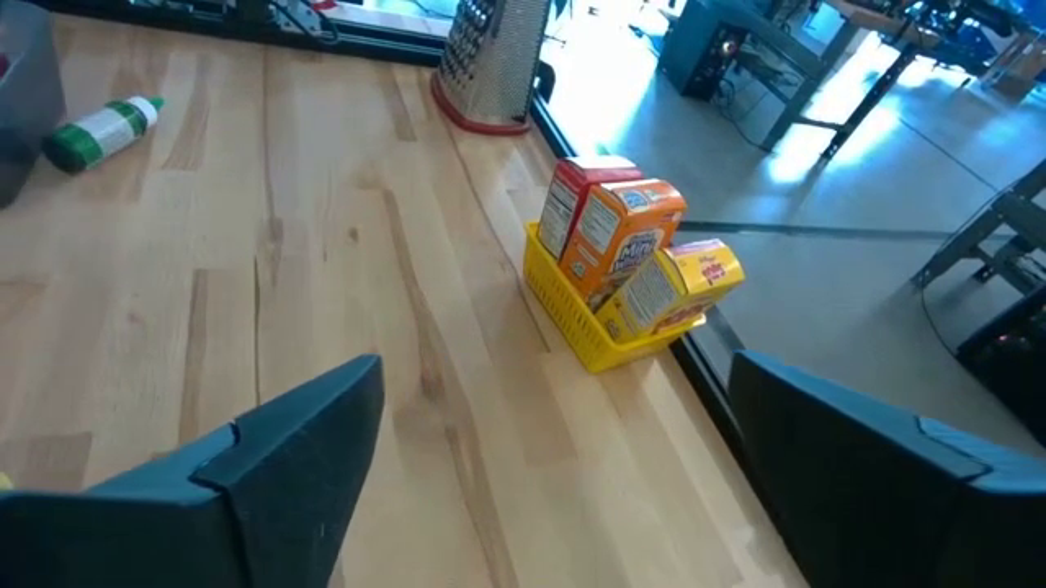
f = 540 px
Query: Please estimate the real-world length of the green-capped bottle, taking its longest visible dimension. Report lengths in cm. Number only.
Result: 11.6
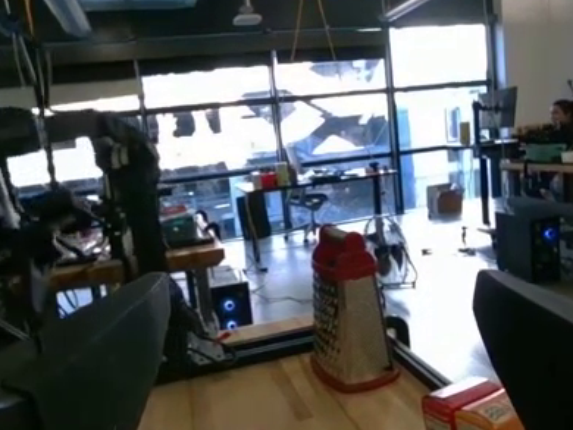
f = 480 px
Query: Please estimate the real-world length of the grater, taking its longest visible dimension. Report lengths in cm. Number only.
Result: 26.1
